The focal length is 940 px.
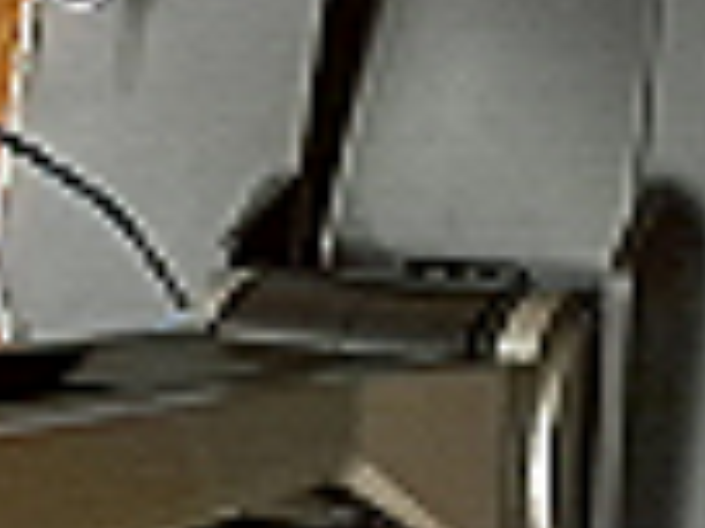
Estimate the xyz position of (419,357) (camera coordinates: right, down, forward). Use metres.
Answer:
(0.025, 0.035, 0.349)

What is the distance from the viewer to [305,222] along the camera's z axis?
1.720 ft

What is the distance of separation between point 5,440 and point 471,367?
0.170 meters

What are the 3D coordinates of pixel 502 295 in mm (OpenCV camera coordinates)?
(59, 12, 368)

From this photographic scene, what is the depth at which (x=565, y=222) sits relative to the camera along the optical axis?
468mm

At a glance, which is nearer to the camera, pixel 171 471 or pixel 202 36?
pixel 171 471

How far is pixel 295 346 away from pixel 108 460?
15.3cm

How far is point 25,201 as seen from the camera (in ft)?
2.070

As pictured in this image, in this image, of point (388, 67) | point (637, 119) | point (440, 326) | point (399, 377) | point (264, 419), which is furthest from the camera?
point (388, 67)

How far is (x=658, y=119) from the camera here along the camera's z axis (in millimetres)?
415

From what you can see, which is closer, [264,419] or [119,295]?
[264,419]

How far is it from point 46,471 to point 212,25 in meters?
0.411

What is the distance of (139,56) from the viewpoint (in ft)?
1.953

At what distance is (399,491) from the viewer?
0.989 ft

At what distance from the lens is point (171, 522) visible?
23.1 cm

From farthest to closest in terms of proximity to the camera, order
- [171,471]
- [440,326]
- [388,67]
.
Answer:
[388,67] → [440,326] → [171,471]

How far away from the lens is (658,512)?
384mm

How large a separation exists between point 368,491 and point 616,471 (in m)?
0.125

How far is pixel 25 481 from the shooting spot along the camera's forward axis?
0.195 m

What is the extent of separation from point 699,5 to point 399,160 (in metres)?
0.186

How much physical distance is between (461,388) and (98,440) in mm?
141

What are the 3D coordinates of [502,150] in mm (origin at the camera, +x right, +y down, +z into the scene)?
(80, -61, 496)

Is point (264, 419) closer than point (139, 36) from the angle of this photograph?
Yes
